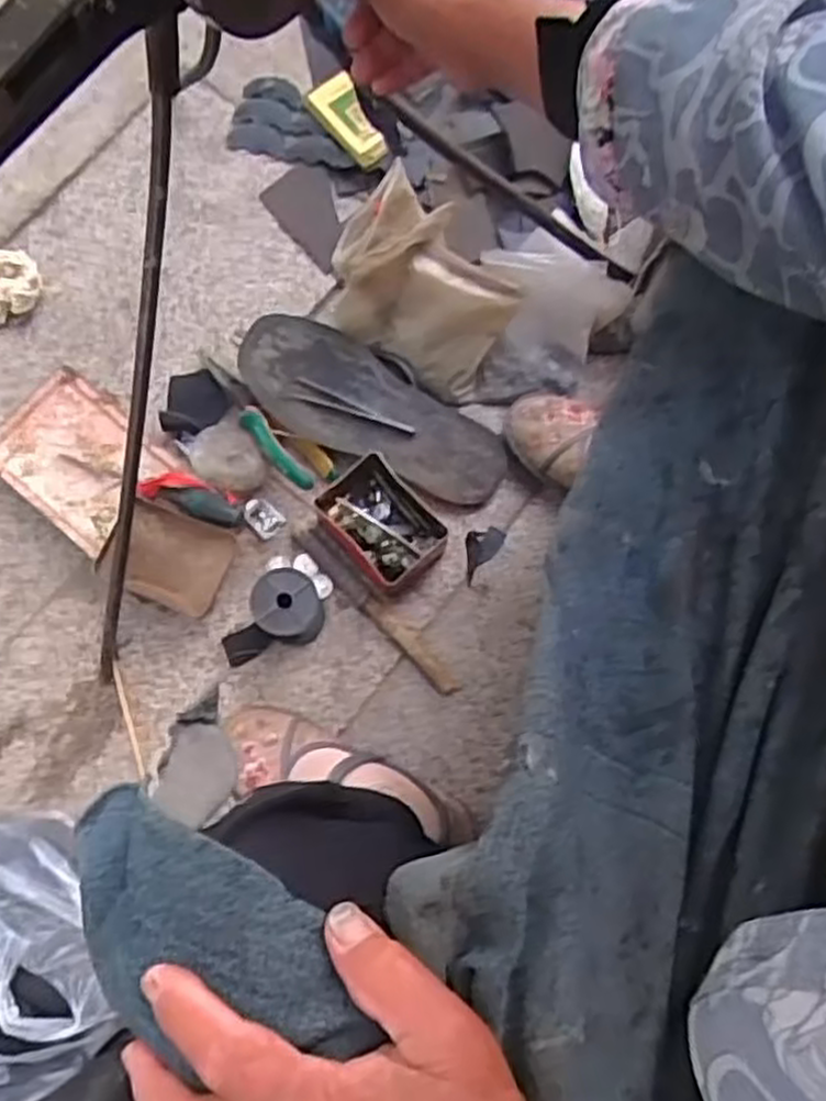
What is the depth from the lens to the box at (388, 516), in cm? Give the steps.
Edge pixels: (337, 479), (424, 573)
Actual size across the view ≈ 12.3 cm
Size in pixels = √((424 − 337)² + (573 − 479)²) = 128 px
Focal length ≈ 840 px
Distance = focal length × actual size ÷ size in pixels = 840 × 12.3 ÷ 128 = 80.7 cm
